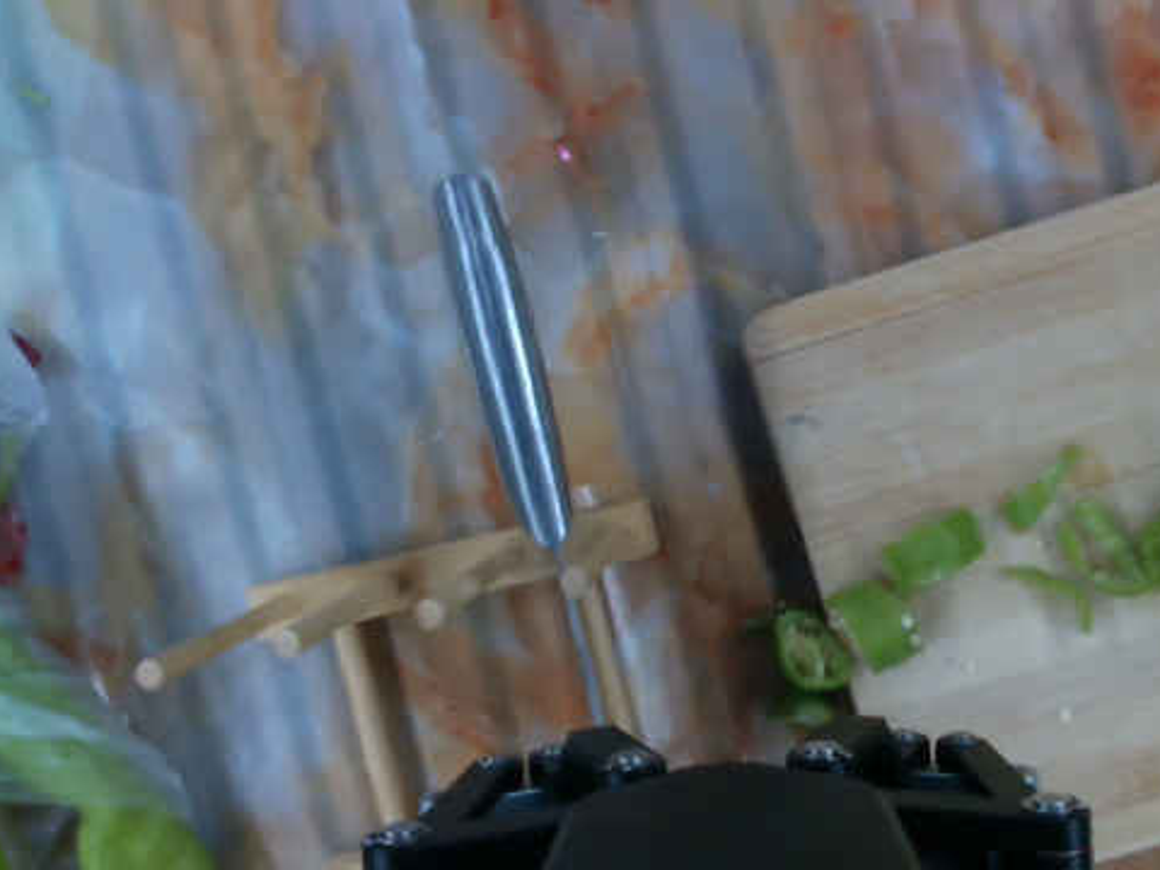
Which vertical edge of the frame is not the closest one to the chunks at x=873, y=615, left or right?
=> left
Nudging the chunks at x=873, y=615 so it sits nearer the image's vertical centre line means moving it which way, left or right?
=> left
